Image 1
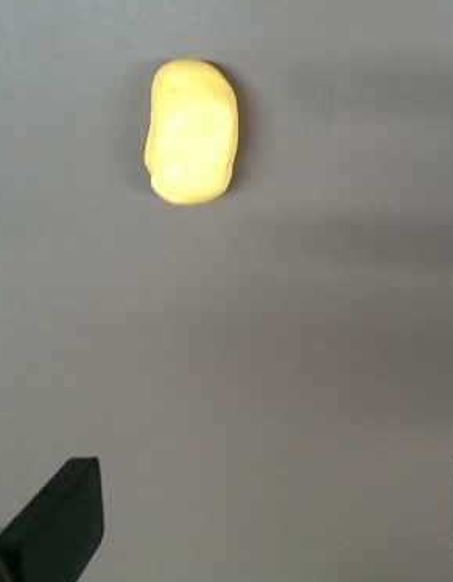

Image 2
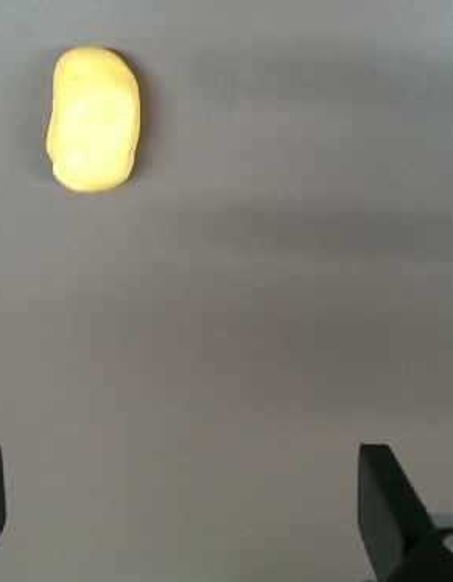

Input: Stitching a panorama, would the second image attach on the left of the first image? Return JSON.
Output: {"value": "no"}
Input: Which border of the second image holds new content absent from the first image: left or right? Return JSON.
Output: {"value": "right"}
